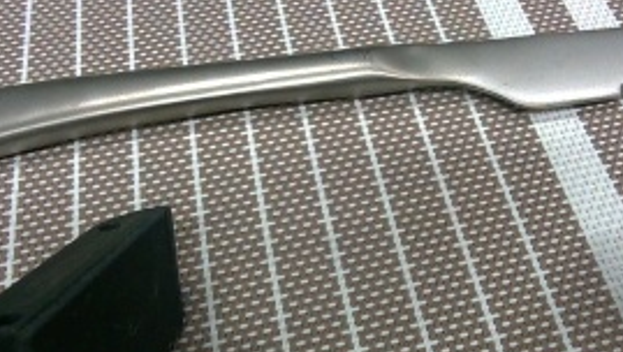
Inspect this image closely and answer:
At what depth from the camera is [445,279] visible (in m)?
0.10

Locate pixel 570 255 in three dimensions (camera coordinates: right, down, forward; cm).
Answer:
(5.2, 1.6, 9.5)

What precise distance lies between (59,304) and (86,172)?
0.06m

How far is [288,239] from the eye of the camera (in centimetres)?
10.3

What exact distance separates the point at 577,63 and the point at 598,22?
2.1cm

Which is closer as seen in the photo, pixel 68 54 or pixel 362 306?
pixel 362 306

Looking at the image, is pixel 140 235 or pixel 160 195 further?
pixel 160 195

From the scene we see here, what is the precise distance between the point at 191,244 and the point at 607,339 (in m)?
0.08

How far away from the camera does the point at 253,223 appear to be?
0.10 m

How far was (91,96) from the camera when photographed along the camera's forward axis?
0.12 m

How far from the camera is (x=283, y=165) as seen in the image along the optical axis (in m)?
0.11

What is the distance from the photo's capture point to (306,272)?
0.324 feet

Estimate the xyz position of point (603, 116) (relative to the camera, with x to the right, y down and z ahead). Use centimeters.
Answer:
(6.7, -1.4, 11.0)

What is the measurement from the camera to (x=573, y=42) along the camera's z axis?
0.379ft

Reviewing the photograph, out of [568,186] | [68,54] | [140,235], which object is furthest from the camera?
[68,54]

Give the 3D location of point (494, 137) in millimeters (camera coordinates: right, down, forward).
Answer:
(41, -9, 110)

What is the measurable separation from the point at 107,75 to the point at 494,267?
0.308 feet

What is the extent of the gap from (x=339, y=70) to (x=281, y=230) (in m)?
0.04

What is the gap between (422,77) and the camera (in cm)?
11.4

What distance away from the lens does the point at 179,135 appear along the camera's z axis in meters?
0.12

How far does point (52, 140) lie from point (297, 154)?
5.3 centimetres

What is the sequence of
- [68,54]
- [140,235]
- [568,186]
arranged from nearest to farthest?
[140,235] < [568,186] < [68,54]
